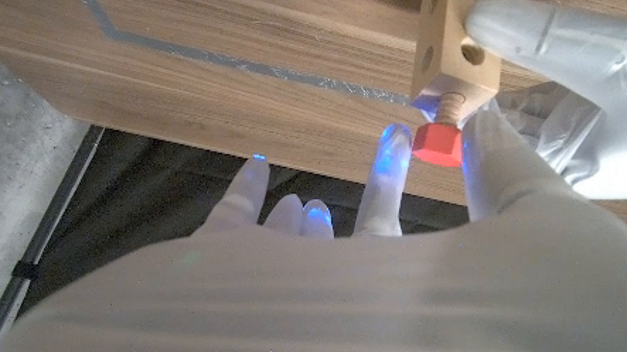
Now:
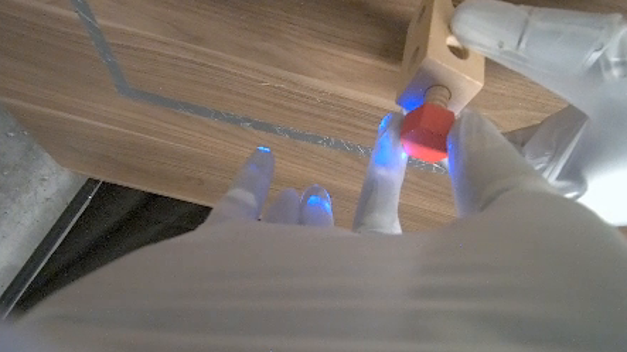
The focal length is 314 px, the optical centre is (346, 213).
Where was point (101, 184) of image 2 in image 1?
[104, 130]
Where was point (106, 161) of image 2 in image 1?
[105, 108]
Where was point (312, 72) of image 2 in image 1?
[308, 8]
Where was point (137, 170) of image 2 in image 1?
[138, 115]
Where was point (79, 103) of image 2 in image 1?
[67, 48]
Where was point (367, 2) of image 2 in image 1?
out of view
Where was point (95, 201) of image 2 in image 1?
[102, 147]
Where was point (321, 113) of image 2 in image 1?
[321, 53]
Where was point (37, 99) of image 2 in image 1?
[23, 44]
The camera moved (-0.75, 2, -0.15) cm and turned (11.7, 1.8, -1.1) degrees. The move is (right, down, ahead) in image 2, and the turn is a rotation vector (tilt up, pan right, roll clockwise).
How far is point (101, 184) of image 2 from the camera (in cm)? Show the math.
Same point in image 1: (104, 130)
Lens distortion: small
Without the rotation = (104, 130) rotated by (-11.7, -1.8, 1.1) degrees = (98, 190)
Disparity in y = 190 - 184 = 6 px, too small to triangulate
Estimated depth ≈ 61.8 cm
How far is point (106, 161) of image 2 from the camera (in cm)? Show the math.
Same point in image 1: (105, 108)
Lens distortion: small, but non-square pixels can throw off triangulation
Estimated depth ≈ 54.8 cm
